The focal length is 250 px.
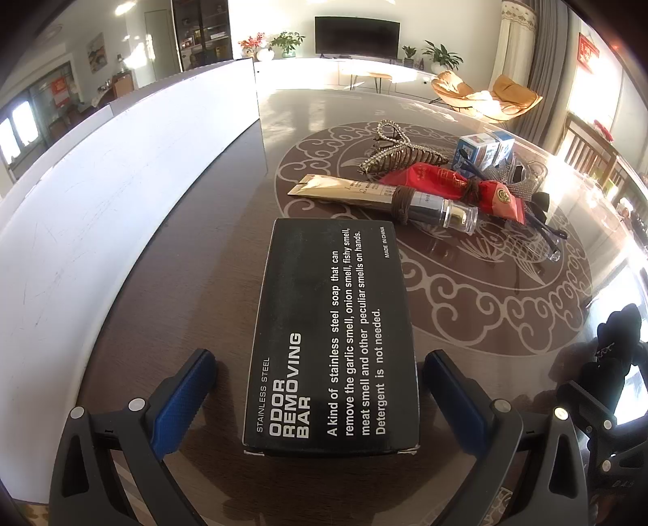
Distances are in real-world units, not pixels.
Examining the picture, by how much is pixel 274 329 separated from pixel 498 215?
172 mm

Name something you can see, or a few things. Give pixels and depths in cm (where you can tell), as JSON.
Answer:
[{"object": "red pouch", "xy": [453, 186], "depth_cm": 15.5}, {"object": "white board", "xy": [121, 211], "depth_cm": 11.8}, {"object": "clear cap", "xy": [462, 218]}]

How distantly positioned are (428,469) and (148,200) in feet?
0.76

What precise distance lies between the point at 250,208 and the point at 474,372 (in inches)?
6.88

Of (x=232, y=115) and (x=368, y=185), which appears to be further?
(x=232, y=115)

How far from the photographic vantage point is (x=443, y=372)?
0.09 meters

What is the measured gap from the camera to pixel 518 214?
0.439 ft

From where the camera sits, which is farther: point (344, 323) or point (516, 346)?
point (516, 346)

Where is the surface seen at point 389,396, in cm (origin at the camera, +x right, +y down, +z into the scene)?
(2.2, 3.6, 6.8)

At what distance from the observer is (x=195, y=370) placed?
8.5 cm

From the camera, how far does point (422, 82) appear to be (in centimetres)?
176.7

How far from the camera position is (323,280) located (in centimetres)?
9.2

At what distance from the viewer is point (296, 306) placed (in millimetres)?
87

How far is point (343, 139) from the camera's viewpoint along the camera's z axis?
23.8 cm

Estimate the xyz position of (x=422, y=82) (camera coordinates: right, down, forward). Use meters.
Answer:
(1.061, -2.025, 1.766)

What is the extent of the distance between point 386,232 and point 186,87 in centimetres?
19.8

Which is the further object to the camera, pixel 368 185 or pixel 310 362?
pixel 368 185

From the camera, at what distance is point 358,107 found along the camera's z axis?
0.32 metres
